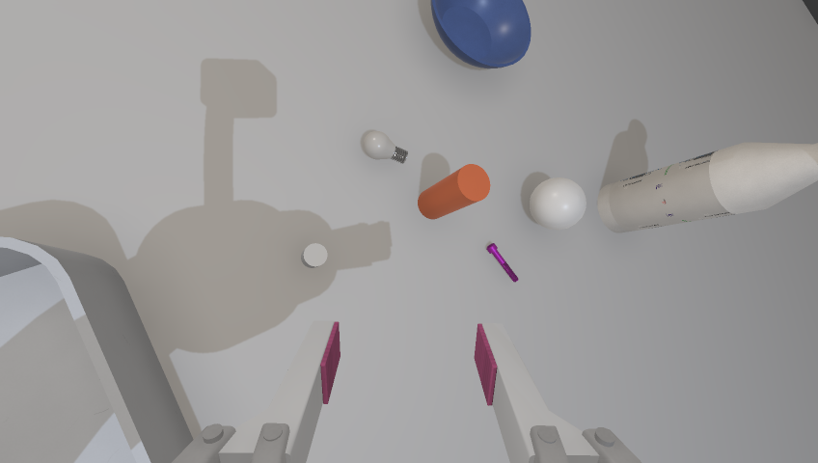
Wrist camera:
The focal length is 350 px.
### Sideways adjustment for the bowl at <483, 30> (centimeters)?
right by 8.3 cm

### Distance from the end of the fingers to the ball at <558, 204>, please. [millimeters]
231 mm

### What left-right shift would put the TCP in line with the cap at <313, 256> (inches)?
left by 2.6 in

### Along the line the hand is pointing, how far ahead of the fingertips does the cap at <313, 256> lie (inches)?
4.3 in

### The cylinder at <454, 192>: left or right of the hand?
right

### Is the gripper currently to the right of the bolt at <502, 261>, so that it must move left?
no

